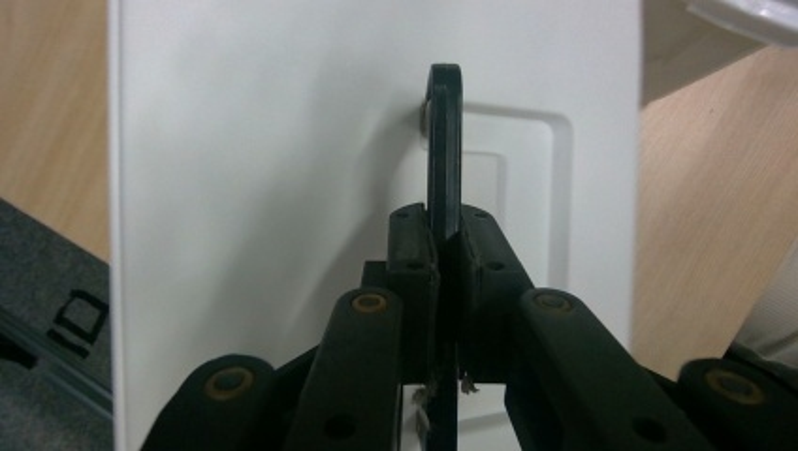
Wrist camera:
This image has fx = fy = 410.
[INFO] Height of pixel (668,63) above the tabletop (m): 0.052
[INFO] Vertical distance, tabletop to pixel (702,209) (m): 0.000
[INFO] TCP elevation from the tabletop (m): 0.172
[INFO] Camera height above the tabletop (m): 0.286
